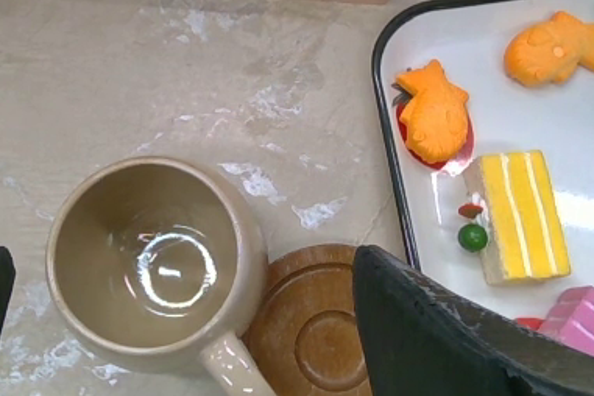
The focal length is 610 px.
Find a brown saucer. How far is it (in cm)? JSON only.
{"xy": [323, 348], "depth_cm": 31.5}
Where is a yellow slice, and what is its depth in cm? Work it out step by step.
Pixel: (518, 215)
Opposite edges: (508, 154), (529, 281)
Size in pixels = √((529 - 508)² + (281 - 154)²) = 129 px
Actual size ≈ 6.4 cm
Distance = focal length × actual size / size in pixels = 610 × 6.4 / 129 = 30.3 cm
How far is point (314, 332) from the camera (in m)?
0.318
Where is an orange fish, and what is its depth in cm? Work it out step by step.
Pixel: (557, 49)
Opposite edges: (547, 18), (567, 80)
Size in pixels = √((567 - 547)² + (80 - 18)²) = 65 px
Actual size ≈ 3.7 cm
Distance = focal length × actual size / size in pixels = 610 × 3.7 / 65 = 34.7 cm
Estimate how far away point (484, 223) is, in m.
0.308
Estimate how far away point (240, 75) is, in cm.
37.0
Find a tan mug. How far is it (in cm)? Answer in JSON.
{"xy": [152, 262], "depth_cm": 33.2}
